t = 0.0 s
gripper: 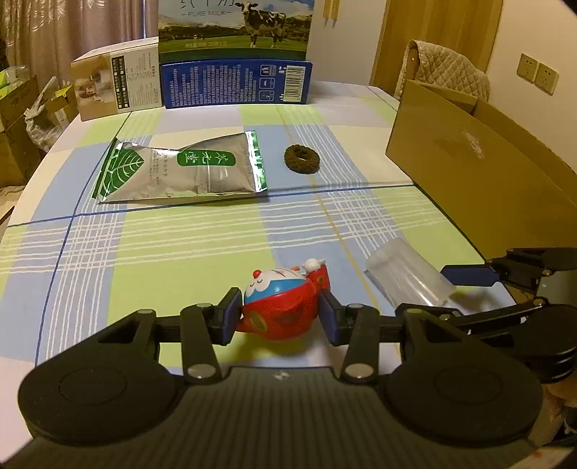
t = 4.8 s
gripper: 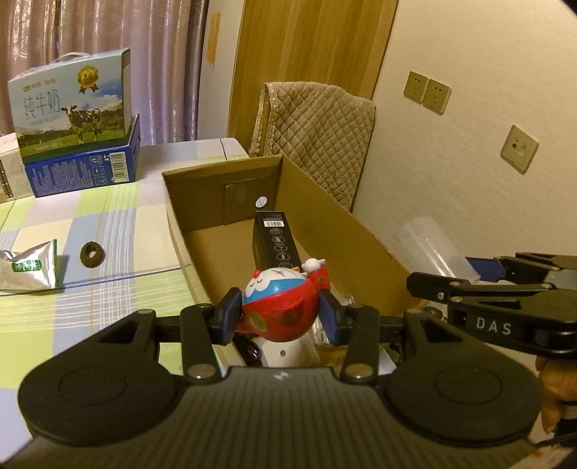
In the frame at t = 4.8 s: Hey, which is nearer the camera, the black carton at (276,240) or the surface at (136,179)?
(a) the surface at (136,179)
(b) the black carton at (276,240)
(b) the black carton at (276,240)
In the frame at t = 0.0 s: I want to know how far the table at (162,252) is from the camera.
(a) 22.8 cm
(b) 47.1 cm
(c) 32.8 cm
(a) 22.8 cm
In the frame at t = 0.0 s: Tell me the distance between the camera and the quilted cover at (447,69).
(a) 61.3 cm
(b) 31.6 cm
(a) 61.3 cm
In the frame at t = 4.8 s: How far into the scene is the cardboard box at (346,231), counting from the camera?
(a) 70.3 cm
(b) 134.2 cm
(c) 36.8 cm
(c) 36.8 cm
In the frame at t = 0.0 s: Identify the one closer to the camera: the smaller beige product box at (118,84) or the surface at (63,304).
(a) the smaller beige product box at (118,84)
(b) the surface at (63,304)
(b) the surface at (63,304)
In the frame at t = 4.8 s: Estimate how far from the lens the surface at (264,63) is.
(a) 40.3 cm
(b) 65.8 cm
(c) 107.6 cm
(b) 65.8 cm
